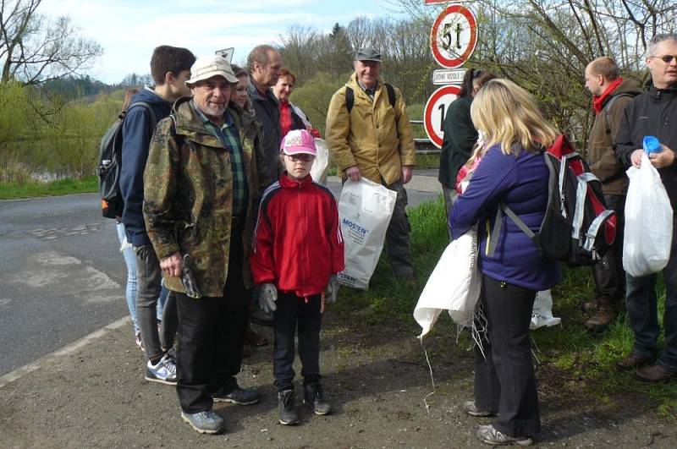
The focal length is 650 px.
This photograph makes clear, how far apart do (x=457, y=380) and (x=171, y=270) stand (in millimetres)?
1993

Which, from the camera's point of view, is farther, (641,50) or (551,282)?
(641,50)

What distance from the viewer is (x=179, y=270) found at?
3449mm

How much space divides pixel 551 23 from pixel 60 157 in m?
18.2

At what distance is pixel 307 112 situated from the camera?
2152 centimetres

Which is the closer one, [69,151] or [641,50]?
[641,50]

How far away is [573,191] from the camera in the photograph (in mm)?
3131

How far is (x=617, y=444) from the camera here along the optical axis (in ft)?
11.1

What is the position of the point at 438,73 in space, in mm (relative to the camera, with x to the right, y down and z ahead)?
(997, -1506, 6430)

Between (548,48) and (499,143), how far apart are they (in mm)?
3232

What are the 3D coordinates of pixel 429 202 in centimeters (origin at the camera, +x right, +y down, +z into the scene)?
(125, -30, 886)

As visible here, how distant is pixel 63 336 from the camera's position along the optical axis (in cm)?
529

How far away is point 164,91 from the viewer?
13.3ft

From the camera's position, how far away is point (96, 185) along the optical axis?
17.4 meters

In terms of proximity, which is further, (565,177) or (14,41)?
(14,41)

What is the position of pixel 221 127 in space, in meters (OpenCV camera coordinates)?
(-0.65, -0.54, 3.61)

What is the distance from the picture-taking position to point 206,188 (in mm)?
3459

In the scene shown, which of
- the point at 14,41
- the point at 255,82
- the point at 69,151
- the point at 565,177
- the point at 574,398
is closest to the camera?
the point at 565,177

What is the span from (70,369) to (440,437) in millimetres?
2630

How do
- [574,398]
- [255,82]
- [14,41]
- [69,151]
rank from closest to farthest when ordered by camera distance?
[574,398] → [255,82] → [69,151] → [14,41]

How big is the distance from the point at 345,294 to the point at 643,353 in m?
2.58

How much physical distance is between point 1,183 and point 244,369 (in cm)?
1731

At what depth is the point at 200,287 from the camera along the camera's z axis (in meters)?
3.51
